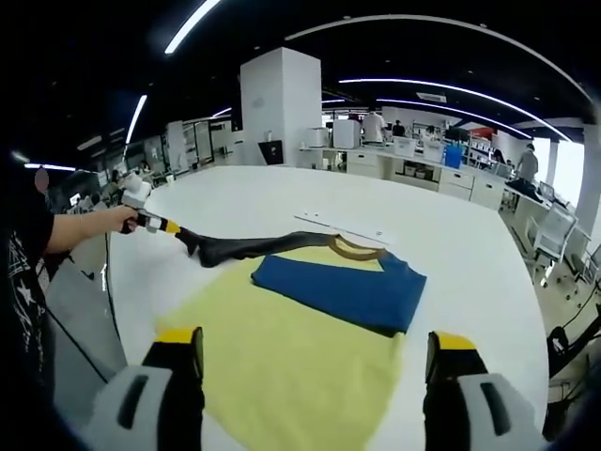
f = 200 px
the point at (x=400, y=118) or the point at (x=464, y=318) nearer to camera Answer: the point at (x=464, y=318)
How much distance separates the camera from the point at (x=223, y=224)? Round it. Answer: about 0.6 m
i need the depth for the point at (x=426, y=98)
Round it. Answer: about 4.2 m
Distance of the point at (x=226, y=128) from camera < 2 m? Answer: no
